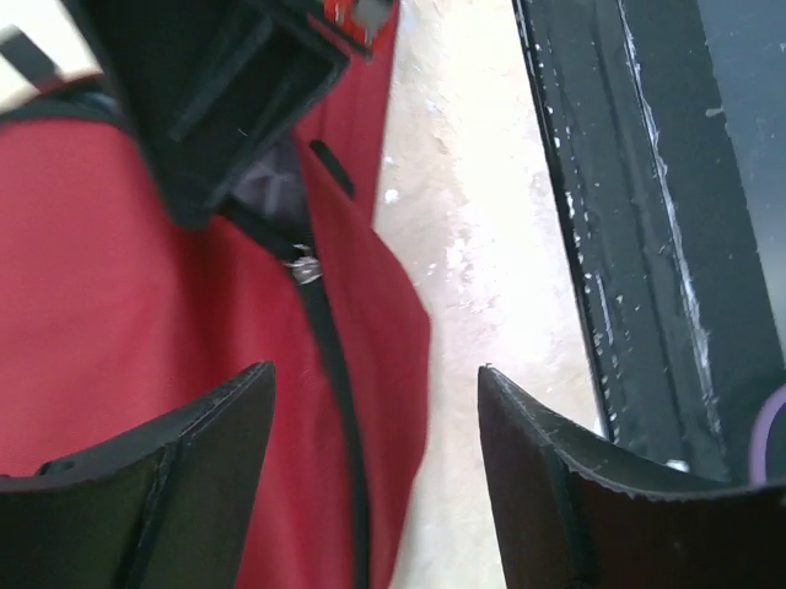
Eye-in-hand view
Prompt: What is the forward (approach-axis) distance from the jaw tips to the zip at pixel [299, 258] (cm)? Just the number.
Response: 10.1

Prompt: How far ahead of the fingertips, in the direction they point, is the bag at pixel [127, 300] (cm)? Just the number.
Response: 6.3

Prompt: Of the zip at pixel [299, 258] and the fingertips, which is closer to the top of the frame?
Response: the zip at pixel [299, 258]

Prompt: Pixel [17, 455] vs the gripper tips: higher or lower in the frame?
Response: lower

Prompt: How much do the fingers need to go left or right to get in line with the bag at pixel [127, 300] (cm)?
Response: left by 11.5

